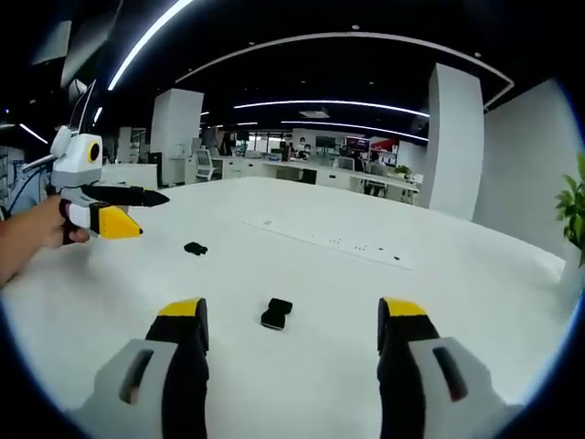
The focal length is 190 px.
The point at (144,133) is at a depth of 397 centimetres.
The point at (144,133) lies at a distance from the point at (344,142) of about 568 centimetres.
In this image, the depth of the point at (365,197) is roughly 73 centimetres.
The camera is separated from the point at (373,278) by 21 centimetres.
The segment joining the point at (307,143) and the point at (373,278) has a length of 491 centimetres.
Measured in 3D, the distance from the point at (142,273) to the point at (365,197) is 75 centimetres.
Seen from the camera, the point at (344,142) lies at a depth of 464 centimetres.
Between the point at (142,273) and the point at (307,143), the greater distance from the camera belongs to the point at (307,143).
